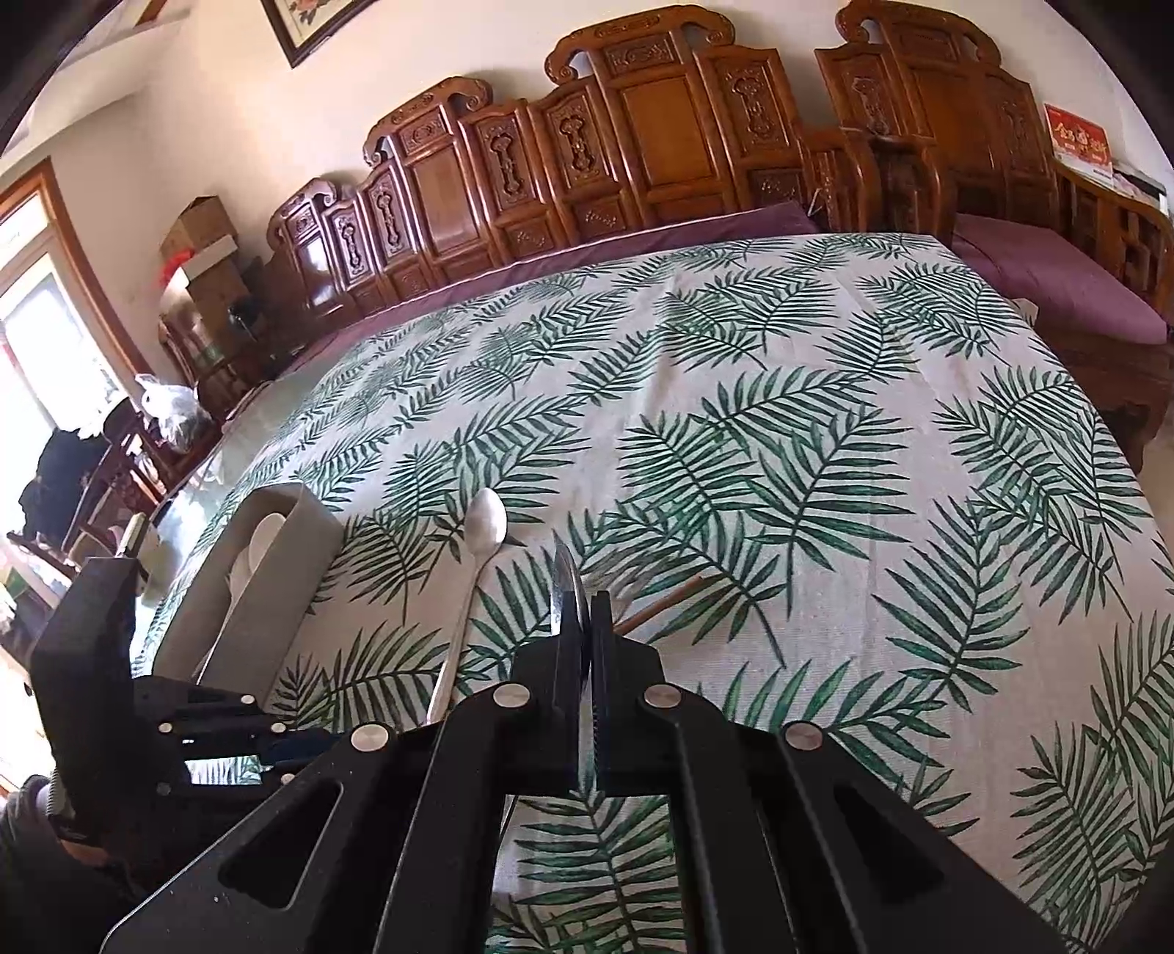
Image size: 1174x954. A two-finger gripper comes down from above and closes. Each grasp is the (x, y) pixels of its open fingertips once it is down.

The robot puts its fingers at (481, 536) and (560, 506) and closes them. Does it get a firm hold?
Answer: No

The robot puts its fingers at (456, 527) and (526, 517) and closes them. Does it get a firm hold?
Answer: Yes

